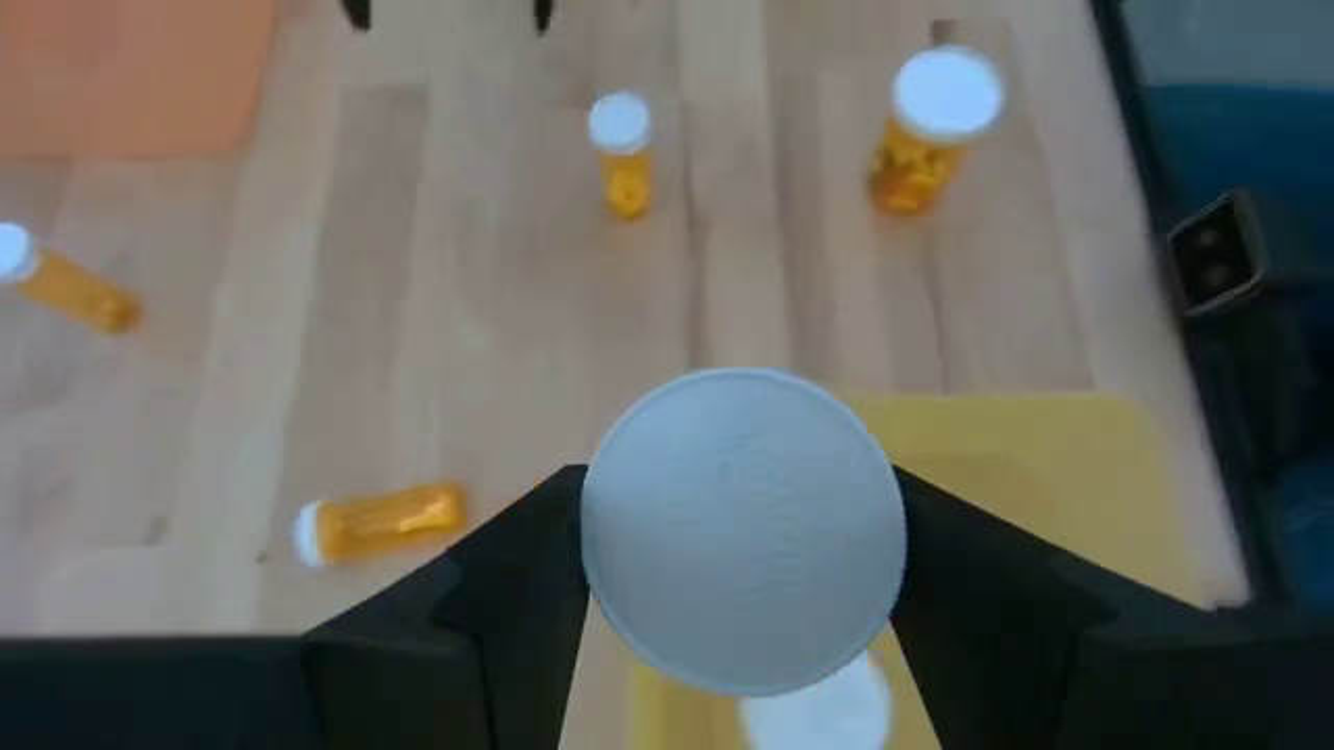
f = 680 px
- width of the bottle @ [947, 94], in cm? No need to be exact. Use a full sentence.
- A grasp on the bottle @ [947, 94] requires a jaw opening of about 4 centimetres.
